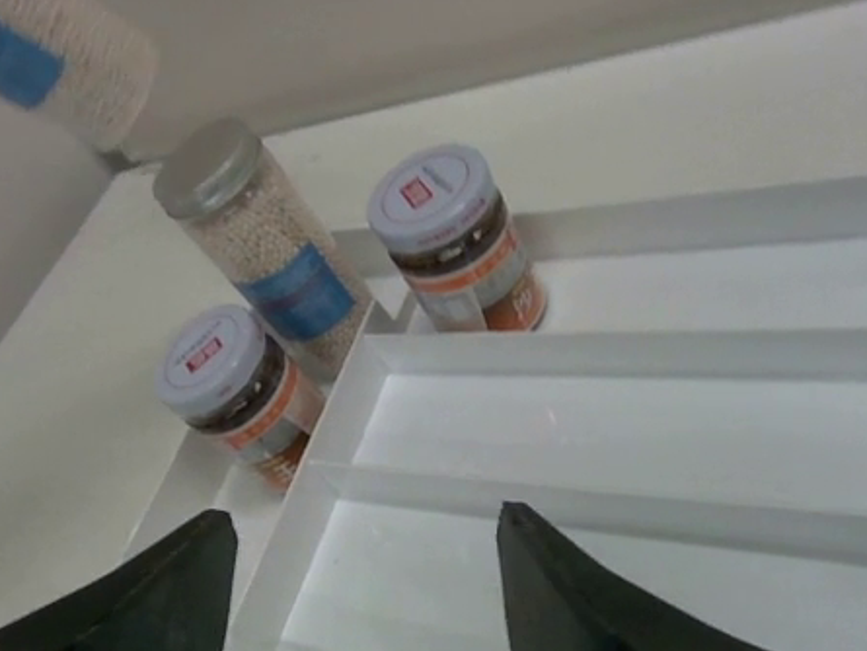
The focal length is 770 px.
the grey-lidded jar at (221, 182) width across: 5 cm
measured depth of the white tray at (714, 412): 34 cm
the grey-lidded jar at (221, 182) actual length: 13 cm
